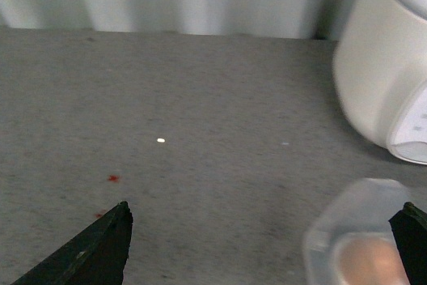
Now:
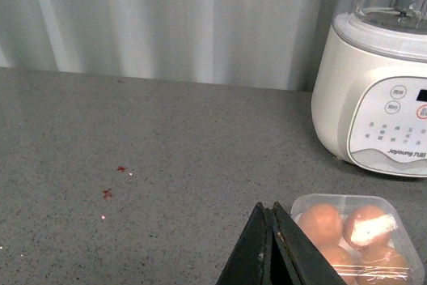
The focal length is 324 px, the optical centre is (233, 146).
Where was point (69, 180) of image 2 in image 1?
[50, 202]
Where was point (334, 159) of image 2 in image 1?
[364, 141]
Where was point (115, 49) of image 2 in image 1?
out of view
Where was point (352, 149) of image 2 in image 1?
[393, 141]
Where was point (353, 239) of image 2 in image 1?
hidden
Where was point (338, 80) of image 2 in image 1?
[384, 56]
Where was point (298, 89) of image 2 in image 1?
[312, 36]
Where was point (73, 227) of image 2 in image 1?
hidden
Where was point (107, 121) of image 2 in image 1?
[84, 105]
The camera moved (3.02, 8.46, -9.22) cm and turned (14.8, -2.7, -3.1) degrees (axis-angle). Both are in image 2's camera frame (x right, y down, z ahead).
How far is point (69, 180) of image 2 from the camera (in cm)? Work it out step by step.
Match in image 1: (50, 202)
Lens distortion: small
With the camera's turn undone = (50, 202) rotated by (-14.8, 2.7, 3.1) degrees = (51, 281)
Parallax in y = 281 − 180 = 101 px
Pixels from centre = 281 − 146 = 135 px
Depth = (focal length × move down − pixels from centre × move ahead) ÷ parallax = (324 × 8.46 − 135 × (-9.22)) ÷ 101 = (2741.04 − (-1244.7)) ÷ 101 = 3985.74 ÷ 101 = 39.5 cm
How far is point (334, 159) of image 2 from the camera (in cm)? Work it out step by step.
Match in image 1: (364, 141)
Lens distortion: small
With the camera's turn undone = (364, 141) rotated by (-14.8, 2.7, 3.1) degrees = (385, 235)
Parallax in y = 235 − 159 = 76 px
Pixels from centre = 235 − 146 = 89 px
Depth = (focal length × move down − pixels from centre × move ahead) ÷ parallax = (324 × 8.46 − 89 × (-9.22)) ÷ 76 = (2741.04 − (-820.58)) ÷ 76 = 3561.62 ÷ 76 = 46.9 cm
